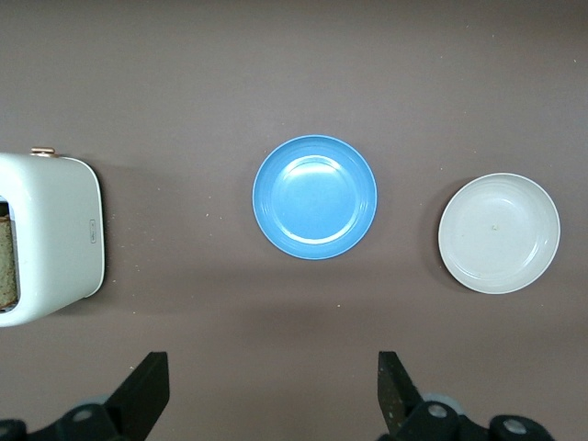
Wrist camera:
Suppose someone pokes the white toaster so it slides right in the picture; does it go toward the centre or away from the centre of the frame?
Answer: Toward the centre.
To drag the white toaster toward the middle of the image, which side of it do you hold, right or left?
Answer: Right.
